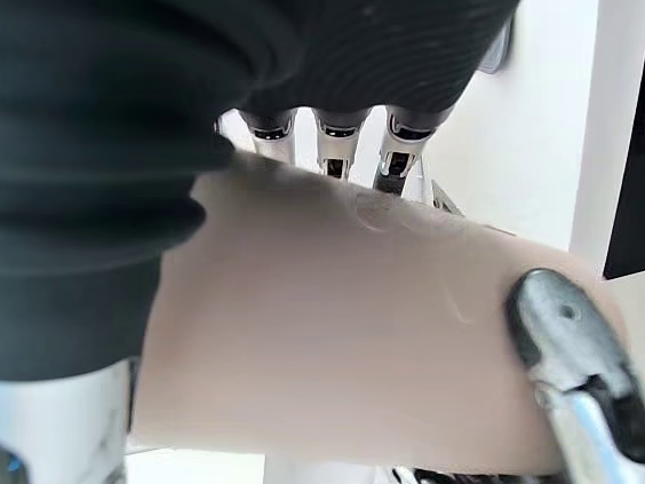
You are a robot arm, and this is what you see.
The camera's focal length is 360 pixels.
Query: How far is pixel column 516, row 182 from where the picture was taken?
[A] 0.450m
[B] 0.652m
Result: A
Query: What's the camera's distance to pixel column 210, row 235?
[A] 0.045m
[B] 0.091m
[C] 0.022m
Result: B
Query: the depth at pixel column 488, row 30?
[A] 0.143m
[B] 0.069m
[C] 0.016m
[D] 0.033m
Result: B
Query: What's the z-distance of pixel column 269, row 378 from the camera?
[A] 0.448m
[B] 0.258m
[C] 0.086m
[D] 0.149m
Result: C
Query: quick check: pixel column 559, row 209 or pixel column 333, row 34 closer to cam?
[A] pixel column 559, row 209
[B] pixel column 333, row 34
Result: B
